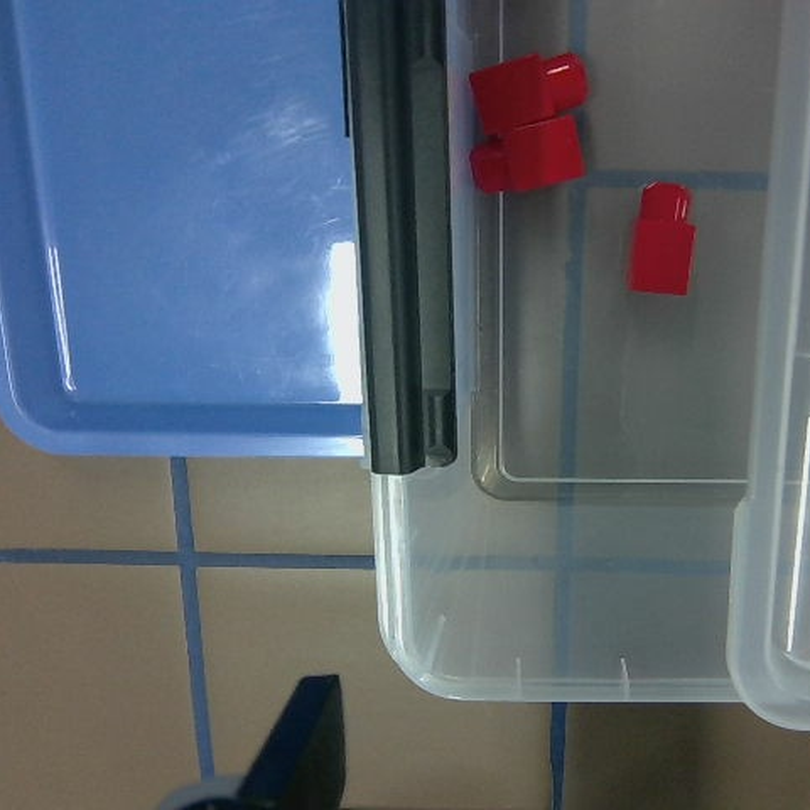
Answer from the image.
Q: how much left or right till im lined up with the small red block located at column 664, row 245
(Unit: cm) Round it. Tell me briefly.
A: Around 7cm to the right.
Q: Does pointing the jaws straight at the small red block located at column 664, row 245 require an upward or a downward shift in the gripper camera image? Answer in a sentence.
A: Camera frame says up.
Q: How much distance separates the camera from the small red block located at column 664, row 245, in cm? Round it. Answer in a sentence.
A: The depth is 41cm.
